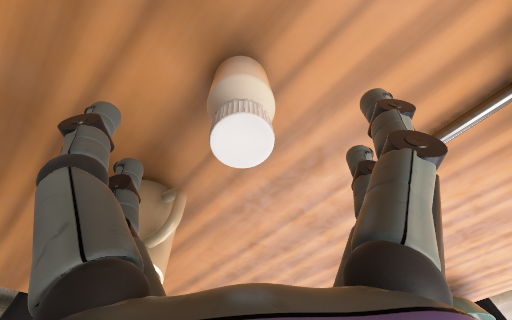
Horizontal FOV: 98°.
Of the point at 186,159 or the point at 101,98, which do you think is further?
the point at 186,159

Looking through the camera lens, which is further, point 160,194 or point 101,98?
point 160,194

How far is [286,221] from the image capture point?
311 millimetres

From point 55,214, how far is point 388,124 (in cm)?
11.0

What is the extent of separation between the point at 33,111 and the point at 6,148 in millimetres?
60

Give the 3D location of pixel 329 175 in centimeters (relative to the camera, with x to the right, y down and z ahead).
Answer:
(8.7, 1.8, 26.6)

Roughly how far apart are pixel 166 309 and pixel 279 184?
0.781 feet

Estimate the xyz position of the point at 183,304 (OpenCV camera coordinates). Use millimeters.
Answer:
(-12, 23, 36)

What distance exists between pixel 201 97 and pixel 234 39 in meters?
0.06

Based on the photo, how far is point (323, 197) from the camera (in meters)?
0.29

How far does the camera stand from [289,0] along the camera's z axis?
0.16 metres

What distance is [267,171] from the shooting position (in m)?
0.26

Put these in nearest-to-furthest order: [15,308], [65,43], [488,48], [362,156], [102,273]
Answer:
1. [102,273]
2. [362,156]
3. [65,43]
4. [488,48]
5. [15,308]

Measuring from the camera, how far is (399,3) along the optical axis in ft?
0.55

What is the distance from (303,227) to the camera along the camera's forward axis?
321mm

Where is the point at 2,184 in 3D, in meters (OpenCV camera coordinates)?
(-0.277, 0.027, 0.245)

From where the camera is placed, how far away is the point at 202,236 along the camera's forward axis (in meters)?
0.32

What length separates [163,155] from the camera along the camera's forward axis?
23.5 centimetres

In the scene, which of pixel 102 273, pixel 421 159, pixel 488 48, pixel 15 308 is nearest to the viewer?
pixel 102 273

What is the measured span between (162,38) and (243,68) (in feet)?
0.25

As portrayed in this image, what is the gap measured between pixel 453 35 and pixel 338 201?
0.20 metres

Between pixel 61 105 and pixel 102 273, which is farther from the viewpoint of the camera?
pixel 61 105

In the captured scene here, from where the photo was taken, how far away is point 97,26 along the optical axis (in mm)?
165
